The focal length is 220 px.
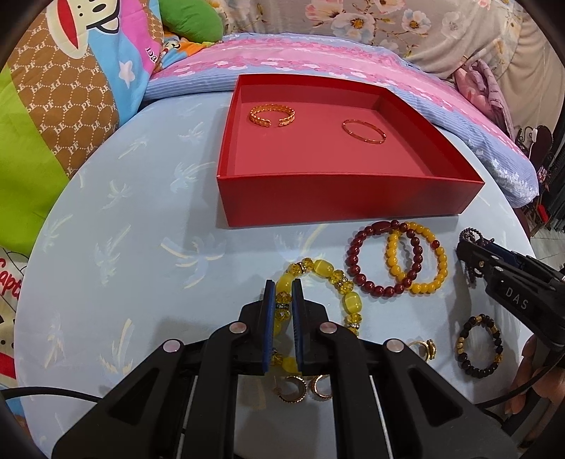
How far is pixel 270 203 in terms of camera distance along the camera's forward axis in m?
0.14

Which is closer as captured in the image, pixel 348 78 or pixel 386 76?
pixel 348 78

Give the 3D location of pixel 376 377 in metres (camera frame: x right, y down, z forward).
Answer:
(0.035, 0.055, 0.061)

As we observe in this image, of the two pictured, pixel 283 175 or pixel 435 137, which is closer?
pixel 283 175

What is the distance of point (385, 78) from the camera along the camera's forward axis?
15.65 inches

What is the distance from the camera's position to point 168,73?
0.33m

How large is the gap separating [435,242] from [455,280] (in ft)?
0.13

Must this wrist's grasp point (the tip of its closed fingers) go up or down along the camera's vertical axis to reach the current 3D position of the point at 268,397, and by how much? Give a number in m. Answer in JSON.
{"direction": "down", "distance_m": 0.059}

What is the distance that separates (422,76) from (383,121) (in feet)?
2.56

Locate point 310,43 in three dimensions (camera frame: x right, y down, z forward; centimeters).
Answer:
(11.4, -75.6, 63.7)

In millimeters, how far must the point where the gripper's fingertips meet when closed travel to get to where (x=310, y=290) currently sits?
19

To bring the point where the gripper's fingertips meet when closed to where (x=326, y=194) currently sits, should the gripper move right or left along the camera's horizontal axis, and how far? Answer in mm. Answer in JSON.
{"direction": "right", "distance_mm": 28}

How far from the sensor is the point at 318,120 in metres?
0.26

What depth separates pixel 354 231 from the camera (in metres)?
0.16

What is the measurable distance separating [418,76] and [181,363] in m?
1.09

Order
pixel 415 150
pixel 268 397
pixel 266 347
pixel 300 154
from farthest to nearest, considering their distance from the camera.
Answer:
1. pixel 415 150
2. pixel 300 154
3. pixel 268 397
4. pixel 266 347

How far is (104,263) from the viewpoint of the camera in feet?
0.43

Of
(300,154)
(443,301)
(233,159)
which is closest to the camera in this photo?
(443,301)

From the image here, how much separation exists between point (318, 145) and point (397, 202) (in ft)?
0.38

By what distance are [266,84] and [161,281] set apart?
11.40 inches

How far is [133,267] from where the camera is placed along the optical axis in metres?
0.13

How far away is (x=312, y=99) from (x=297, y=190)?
244mm

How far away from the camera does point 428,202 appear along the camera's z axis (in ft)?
0.51

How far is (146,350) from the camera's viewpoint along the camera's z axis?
0.10m

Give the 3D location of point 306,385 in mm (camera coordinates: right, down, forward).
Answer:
(13, 88, 99)

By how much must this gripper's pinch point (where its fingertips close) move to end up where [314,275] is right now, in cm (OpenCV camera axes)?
(2.1, -0.4, 1.0)

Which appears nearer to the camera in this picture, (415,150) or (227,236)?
(227,236)
